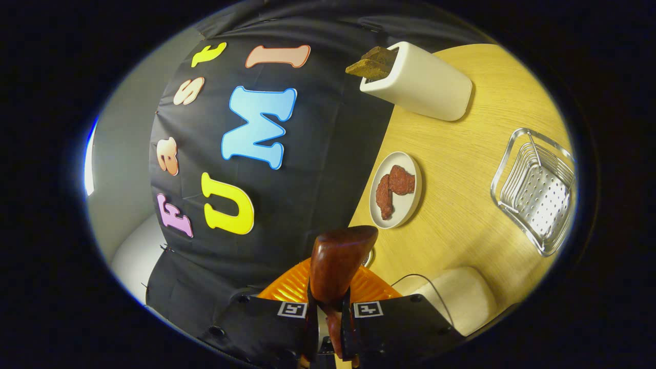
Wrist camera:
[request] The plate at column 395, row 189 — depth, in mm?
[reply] 369 mm
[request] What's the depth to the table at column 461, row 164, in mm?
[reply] 207 mm
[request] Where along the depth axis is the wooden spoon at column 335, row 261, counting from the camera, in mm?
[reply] 69 mm
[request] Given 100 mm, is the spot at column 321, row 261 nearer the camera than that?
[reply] yes
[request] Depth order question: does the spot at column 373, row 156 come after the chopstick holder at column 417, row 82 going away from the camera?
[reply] yes
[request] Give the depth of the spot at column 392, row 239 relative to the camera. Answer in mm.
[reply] 355 mm
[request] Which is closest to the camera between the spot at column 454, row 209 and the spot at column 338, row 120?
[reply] the spot at column 454, row 209
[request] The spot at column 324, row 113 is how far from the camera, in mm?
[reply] 538 mm
